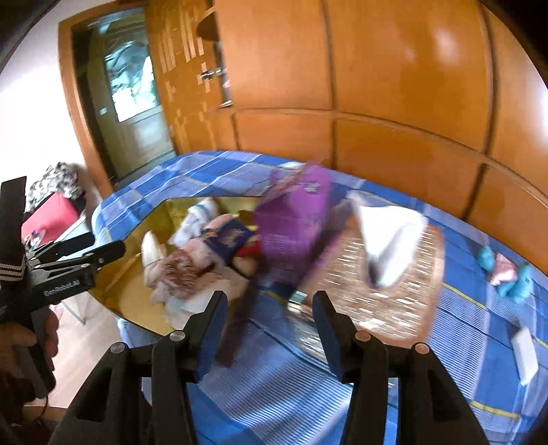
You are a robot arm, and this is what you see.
true distance the scrunchie seen at [181, 270] to point [388, 298] - 0.242 m
point [132, 167] z-depth - 2.816 m
depth reading for point [277, 68] - 0.440 m
the purple box seen at [294, 222] vs the white tissue seen at [390, 240] farther - the purple box
the tray seen at [137, 274] camera range - 0.340 m
measured depth of the scrunchie seen at [181, 270] - 0.262 m
distance to point [330, 142] minus distance to the glittery tissue box seen at [387, 274] - 0.353 m
